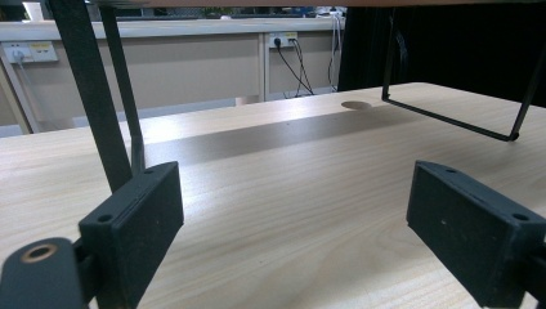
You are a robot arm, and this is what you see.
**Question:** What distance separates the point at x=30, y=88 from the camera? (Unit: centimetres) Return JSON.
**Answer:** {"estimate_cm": 107.9}

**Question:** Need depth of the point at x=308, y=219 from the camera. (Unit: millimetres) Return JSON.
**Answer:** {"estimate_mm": 252}

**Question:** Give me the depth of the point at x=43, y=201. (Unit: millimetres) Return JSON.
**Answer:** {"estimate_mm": 285}

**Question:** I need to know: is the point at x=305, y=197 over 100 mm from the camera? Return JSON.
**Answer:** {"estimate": true}

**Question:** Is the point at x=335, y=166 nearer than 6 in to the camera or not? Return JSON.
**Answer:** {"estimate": false}

